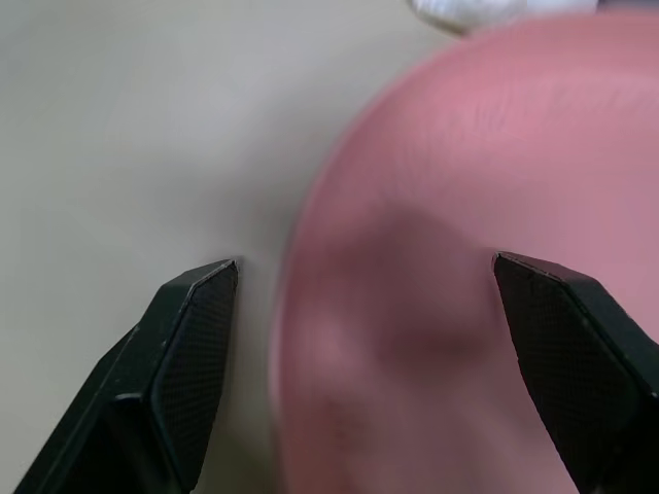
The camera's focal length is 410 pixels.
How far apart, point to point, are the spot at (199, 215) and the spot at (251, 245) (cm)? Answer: 2.0
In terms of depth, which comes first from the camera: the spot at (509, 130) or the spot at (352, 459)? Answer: spot at (352, 459)
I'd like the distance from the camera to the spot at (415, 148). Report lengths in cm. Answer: 11.2
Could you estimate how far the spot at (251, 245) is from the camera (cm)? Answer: 10.9
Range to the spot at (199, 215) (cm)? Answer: 11.6
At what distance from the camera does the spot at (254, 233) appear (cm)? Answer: 11.1
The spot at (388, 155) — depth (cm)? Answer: 11.0
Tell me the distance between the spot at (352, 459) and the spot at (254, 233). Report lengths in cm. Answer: 6.1
